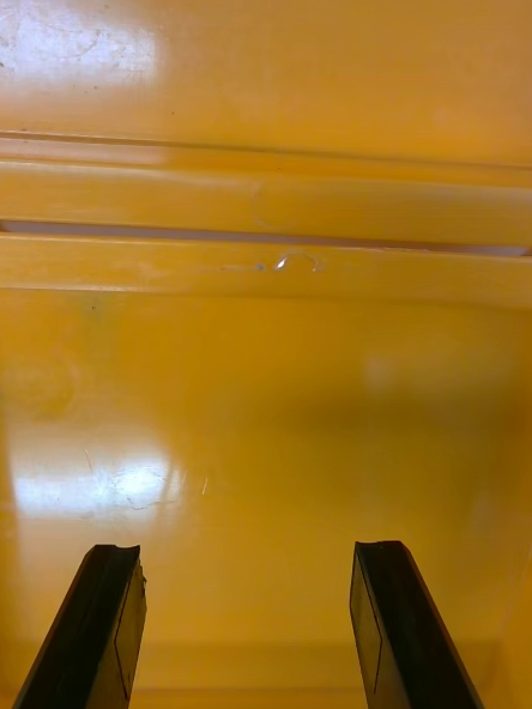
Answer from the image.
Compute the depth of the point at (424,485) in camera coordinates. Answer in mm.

236 mm.

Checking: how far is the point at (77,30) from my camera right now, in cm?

15.0 cm.

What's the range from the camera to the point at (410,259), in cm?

12.4 cm.

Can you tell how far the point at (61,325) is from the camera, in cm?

19.2 cm.

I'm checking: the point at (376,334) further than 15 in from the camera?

No.

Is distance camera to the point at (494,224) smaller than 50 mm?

No.

